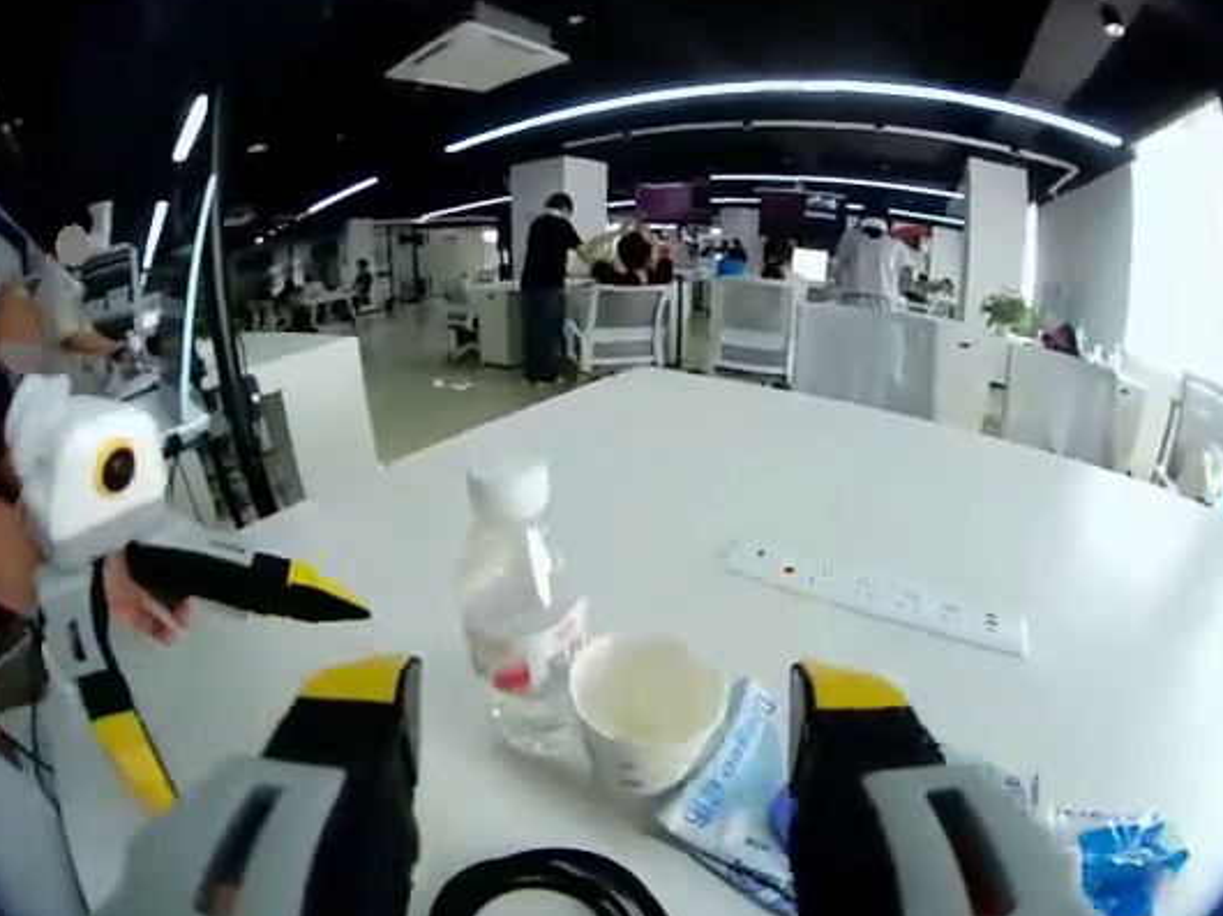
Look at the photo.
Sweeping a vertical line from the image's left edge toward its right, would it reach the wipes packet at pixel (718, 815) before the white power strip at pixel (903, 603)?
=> yes
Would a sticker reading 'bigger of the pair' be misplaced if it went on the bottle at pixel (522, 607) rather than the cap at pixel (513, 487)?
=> no
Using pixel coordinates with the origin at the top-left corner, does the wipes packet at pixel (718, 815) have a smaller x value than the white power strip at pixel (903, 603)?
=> yes
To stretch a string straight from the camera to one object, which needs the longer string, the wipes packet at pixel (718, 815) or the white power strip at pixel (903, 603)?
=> the white power strip
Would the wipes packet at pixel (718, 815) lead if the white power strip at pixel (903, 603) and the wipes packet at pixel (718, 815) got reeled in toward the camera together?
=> yes
